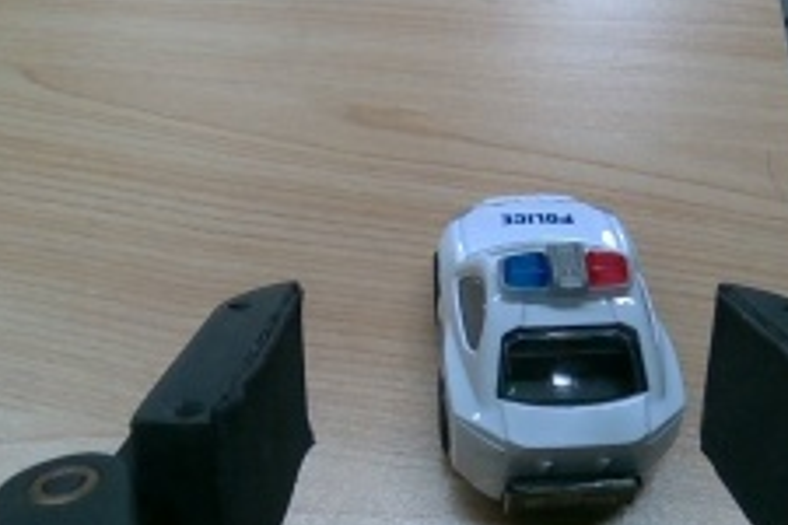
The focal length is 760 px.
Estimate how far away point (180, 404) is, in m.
0.071
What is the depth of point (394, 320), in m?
0.164
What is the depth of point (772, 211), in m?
0.181
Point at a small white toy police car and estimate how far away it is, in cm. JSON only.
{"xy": [562, 397], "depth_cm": 12.5}
